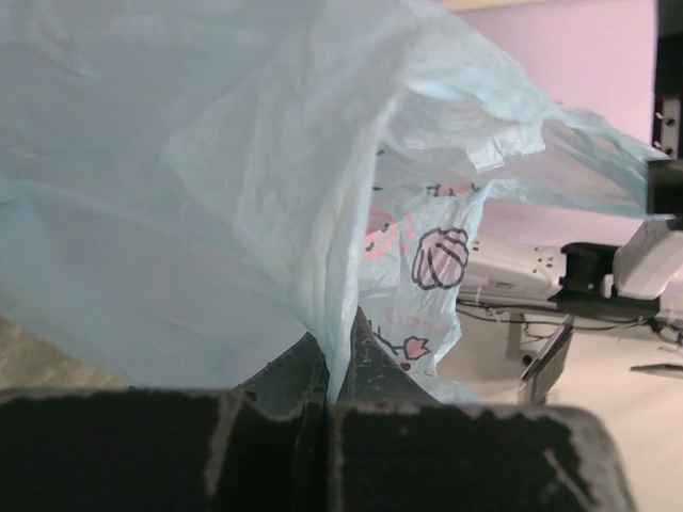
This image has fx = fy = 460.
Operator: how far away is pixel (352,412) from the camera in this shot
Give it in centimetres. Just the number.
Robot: 3.4
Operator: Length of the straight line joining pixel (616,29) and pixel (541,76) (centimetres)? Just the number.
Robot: 12.1
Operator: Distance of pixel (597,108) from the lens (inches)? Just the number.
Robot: 29.1
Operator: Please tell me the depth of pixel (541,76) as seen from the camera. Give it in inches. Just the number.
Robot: 29.5
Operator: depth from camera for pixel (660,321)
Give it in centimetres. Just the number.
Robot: 80.1
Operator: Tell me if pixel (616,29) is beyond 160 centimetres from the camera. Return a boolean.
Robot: False
